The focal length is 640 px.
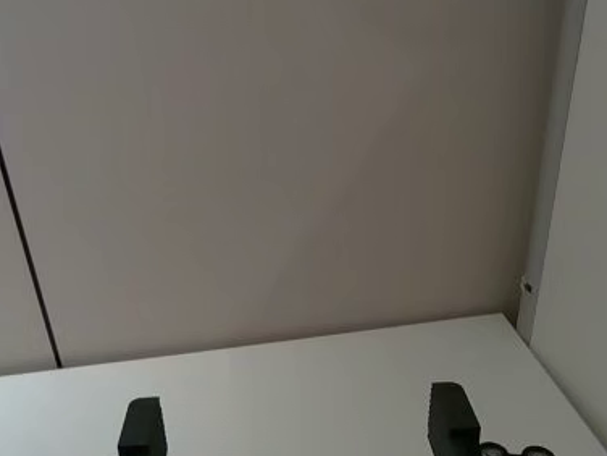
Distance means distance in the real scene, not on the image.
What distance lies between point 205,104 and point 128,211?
109mm

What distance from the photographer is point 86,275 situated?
53.1 centimetres

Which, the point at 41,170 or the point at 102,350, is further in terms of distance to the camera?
the point at 102,350

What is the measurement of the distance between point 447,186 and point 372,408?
0.634ft

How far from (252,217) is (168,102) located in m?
0.117

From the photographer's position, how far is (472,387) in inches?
20.75

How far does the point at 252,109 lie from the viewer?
1.587ft

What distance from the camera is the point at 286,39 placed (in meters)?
0.462

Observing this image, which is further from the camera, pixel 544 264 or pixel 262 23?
pixel 544 264

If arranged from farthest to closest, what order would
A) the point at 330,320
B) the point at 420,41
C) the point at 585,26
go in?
the point at 330,320 → the point at 420,41 → the point at 585,26

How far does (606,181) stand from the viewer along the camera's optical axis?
1.438 feet

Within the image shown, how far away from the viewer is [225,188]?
512 mm

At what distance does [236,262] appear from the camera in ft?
1.793

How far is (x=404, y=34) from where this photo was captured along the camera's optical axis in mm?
472

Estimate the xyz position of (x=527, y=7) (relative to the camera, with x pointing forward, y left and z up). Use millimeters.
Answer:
(474, -163, 161)

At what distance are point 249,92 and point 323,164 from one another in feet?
0.274

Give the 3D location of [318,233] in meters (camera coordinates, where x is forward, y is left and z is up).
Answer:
(0.544, -0.012, -0.005)

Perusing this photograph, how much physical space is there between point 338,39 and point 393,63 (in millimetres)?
46

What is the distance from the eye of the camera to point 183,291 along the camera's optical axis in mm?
553

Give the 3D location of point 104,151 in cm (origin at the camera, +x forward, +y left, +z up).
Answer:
(48.3, 15.3, 5.9)

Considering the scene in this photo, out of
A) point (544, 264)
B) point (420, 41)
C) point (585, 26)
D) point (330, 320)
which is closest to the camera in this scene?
point (585, 26)

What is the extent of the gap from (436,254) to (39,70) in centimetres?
35.7
